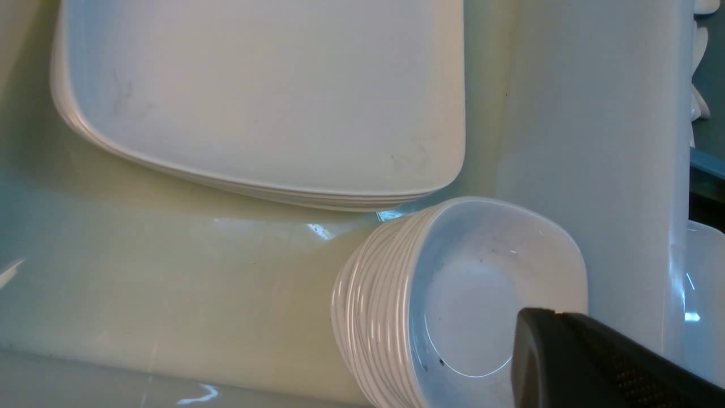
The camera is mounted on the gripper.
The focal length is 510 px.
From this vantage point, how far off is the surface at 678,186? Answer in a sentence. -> Relative to the camera, the surface at 678,186 sits at a depth of 0.302 meters.
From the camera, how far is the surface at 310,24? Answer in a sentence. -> Along the camera's viewing axis, the surface at 310,24 is 0.321 meters out.
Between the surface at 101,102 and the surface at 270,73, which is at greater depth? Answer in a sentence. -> From the camera's viewpoint, the farther of the surface at 101,102 and the surface at 270,73 is the surface at 270,73.
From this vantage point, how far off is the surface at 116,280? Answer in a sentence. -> The surface at 116,280 appears at a camera distance of 0.283 meters.
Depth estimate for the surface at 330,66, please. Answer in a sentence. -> Measured from the camera, the surface at 330,66 is 0.322 meters away.
